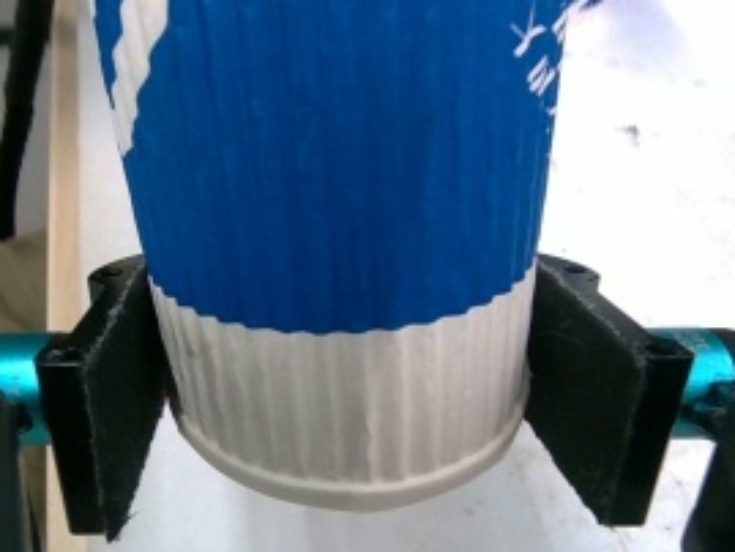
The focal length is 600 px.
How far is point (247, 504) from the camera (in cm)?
19.2
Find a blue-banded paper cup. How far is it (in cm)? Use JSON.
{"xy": [340, 206], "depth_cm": 6.7}
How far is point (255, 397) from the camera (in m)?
0.08
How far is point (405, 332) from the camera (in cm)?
7.5
